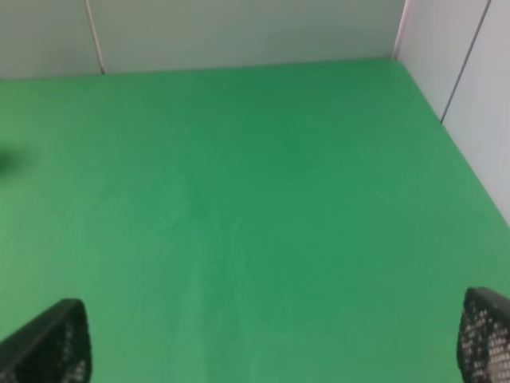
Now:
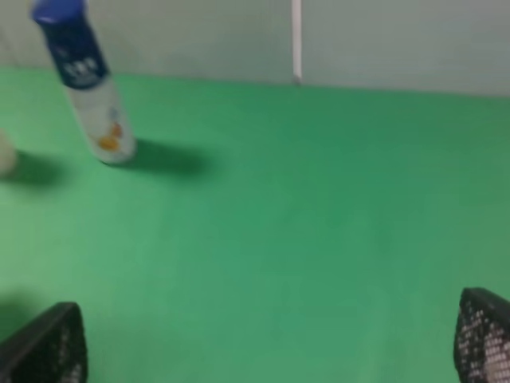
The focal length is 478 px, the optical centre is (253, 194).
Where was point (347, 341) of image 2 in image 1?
[174, 291]
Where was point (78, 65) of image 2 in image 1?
out of view
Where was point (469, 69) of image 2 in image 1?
[250, 46]
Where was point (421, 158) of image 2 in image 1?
[221, 126]
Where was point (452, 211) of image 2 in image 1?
[252, 164]
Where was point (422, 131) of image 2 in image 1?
[220, 103]
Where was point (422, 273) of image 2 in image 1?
[234, 218]
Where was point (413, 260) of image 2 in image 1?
[224, 210]
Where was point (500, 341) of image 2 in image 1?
on the gripper
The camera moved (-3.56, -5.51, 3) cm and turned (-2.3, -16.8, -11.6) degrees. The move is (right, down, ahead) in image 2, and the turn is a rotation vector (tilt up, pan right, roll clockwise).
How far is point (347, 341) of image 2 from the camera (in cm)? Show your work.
Match in image 1: (174, 291)
Lens distortion: small
Corrected for the turn = (174, 291) rotated by (2.3, 16.8, 11.6) degrees = (299, 267)
Parallax in y = 267 - 341 = -74 px
Pixels from centre = 267 - 194 = 73 px
Depth = (focal length × move down - pixels from centre × move ahead) / parallax = (478 × (-5.51) - 73 × 3) / (-74) = (-2633.78 - 219) / (-74) = -2852.78 / (-74) = 38.6 cm
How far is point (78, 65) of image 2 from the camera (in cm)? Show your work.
Match in image 1: out of view, so can't triangulate
Depth by eye ≈ 45.0 cm
